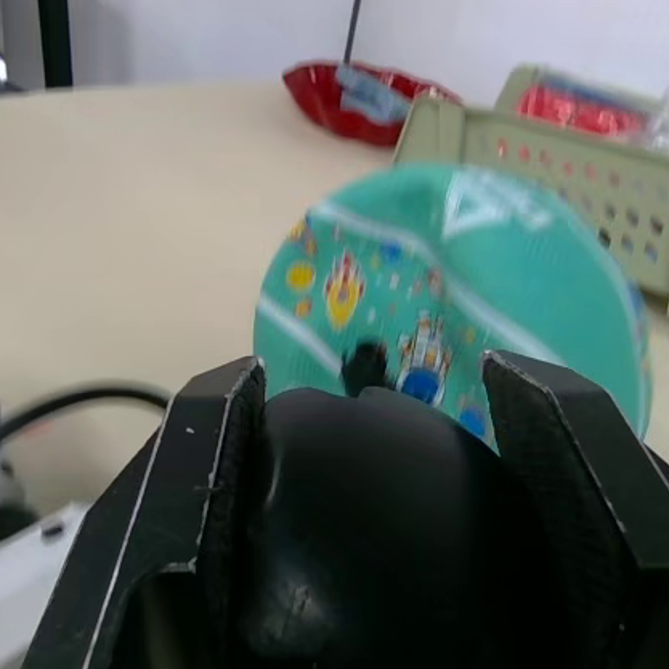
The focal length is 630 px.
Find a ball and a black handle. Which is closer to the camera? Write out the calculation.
Ball: pixel (456, 300), depth ≈ 23.9 cm
Black handle: pixel (360, 552), depth ≈ 6.4 cm
Comparison: 6.4 < 23.9
Closer: black handle
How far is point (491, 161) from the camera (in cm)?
51.9
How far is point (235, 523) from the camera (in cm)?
6.7
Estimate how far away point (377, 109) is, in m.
0.69
